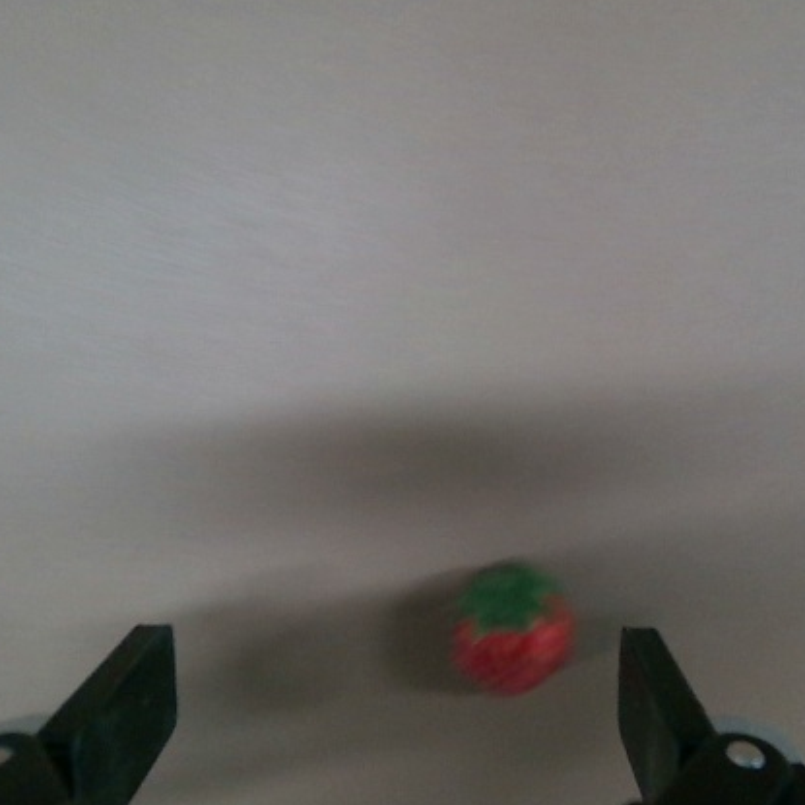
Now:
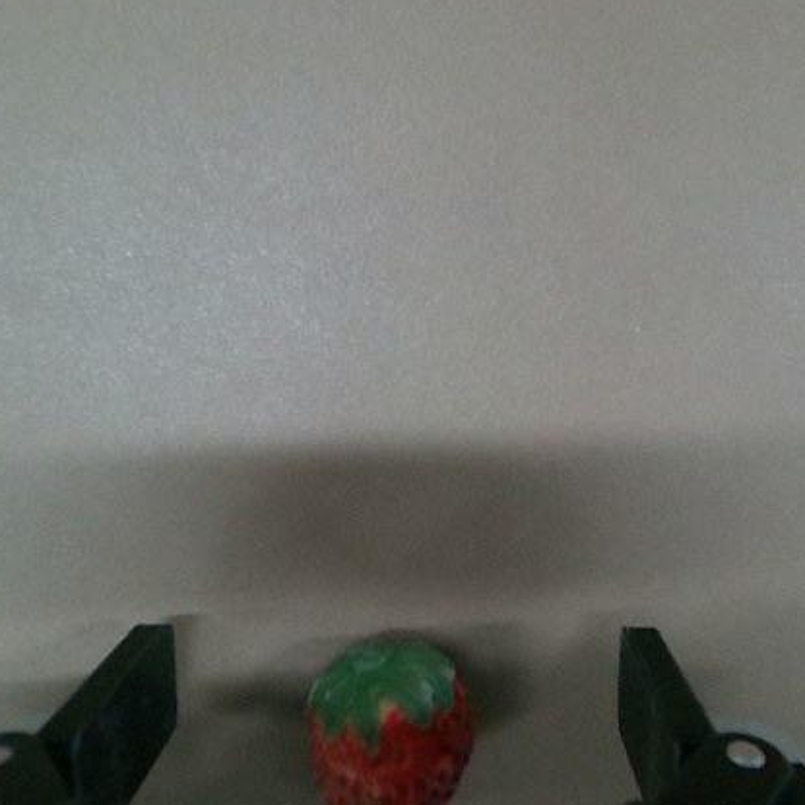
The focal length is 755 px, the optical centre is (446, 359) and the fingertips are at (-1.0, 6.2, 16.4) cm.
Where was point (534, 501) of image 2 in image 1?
[549, 453]
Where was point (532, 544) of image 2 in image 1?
[555, 495]
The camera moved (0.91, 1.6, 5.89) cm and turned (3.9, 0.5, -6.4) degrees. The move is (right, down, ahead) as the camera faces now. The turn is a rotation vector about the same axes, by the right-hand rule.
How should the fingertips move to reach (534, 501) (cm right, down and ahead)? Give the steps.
Match in image 1: (549, 453)
Lens distortion: small, but the point shifts too little to triangulate reliably
Estimated depth ≈ 16.2 cm
Right of the camera = (x − centre x) × depth ÷ focal length = (534 − 446) × 16.2 ÷ 755 = 1.9 cm
Down from the camera = (y − centre y) × depth ÷ focal length = (501 − 359) × 16.2 ÷ 755 = 3.0 cm
From the fingertips = (right, down, depth) − fingertips = (1.9, 3.0, 16.2) − (-1.0, 6.2, 16.4) = (2.9, -3.2, -0.2) cm
Between the fingers? no
